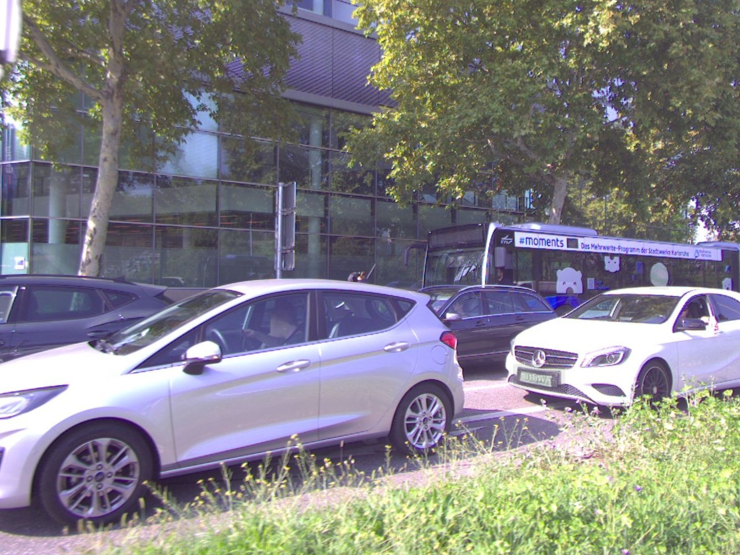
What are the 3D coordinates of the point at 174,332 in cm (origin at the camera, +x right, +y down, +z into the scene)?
(-131, 36, 364)

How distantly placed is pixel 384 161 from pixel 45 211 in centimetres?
1269

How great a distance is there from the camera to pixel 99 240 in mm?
12301

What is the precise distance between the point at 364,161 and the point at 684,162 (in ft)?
54.7

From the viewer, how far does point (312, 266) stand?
124ft

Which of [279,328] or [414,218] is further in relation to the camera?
[414,218]

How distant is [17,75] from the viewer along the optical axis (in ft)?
4.73

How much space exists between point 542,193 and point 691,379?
58.3ft

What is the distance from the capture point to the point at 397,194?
69.7ft

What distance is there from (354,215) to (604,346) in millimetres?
33494

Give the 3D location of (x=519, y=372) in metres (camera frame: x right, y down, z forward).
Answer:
(1.78, 1.08, 6.48)

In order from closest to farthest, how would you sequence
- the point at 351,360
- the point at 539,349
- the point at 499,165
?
the point at 351,360 → the point at 539,349 → the point at 499,165

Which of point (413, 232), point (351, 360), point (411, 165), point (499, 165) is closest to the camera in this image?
point (351, 360)

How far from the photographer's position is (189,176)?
879 inches

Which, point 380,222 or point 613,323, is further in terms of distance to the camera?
point 380,222

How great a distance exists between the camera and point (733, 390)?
7.61m

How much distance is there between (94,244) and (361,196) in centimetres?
2067

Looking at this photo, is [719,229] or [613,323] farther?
[719,229]

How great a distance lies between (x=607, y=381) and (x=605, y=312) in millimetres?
2575

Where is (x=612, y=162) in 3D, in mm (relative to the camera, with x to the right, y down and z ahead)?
(10545, -4818, 23559)

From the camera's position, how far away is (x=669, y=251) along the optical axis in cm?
1652

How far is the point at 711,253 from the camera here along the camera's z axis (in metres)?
17.8

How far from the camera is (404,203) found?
20.8 metres
